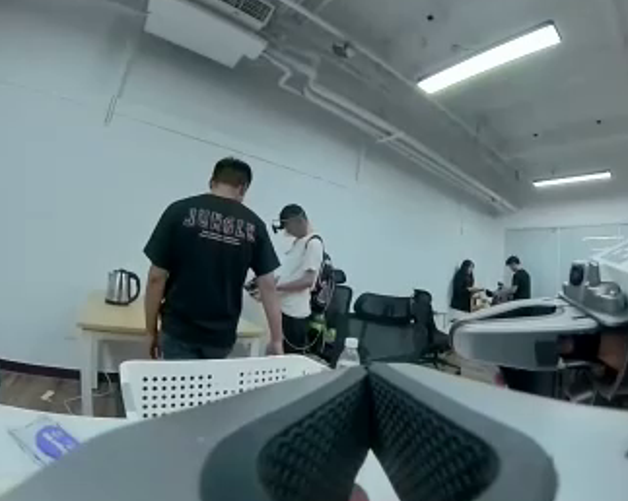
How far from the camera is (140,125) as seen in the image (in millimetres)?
2298

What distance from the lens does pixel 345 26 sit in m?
2.588

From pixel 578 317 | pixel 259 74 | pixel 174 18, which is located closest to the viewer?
pixel 578 317

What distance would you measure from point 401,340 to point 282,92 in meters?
2.769

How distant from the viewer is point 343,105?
281.0 cm

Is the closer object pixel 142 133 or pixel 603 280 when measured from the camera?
pixel 603 280

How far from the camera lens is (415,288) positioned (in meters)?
4.030

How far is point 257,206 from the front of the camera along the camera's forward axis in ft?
9.436

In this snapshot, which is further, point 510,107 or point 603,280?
point 510,107

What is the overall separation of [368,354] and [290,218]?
4.206 ft

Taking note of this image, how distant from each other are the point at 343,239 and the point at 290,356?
9.210ft

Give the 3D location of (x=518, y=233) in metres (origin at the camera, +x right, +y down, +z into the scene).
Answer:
(4.057, -0.267, 5.007)

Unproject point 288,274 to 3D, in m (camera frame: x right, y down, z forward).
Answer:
(-0.201, 0.193, 2.353)

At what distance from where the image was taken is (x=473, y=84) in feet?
10.150

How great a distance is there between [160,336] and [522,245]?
600.2 cm

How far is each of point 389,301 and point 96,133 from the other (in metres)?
2.615

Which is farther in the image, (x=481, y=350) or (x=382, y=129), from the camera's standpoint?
(x=382, y=129)

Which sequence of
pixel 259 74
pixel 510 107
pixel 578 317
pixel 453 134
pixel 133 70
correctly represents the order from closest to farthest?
pixel 578 317 < pixel 133 70 < pixel 259 74 < pixel 510 107 < pixel 453 134

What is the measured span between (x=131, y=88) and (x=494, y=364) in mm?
3067

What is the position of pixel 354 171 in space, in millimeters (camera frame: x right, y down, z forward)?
(485, -962, 3475)

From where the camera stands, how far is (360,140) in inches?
138.91

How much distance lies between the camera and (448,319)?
4313mm

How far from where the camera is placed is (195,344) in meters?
1.256
